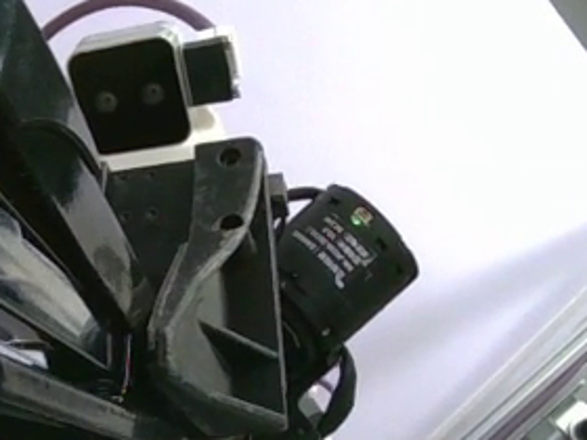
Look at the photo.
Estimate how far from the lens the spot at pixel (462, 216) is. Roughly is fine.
96 centimetres
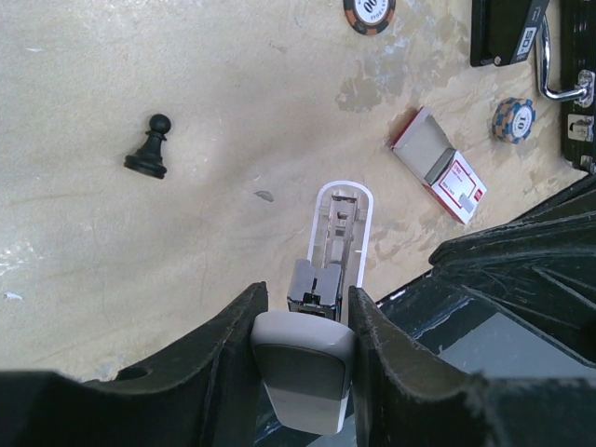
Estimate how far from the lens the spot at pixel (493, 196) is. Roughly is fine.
39 centimetres
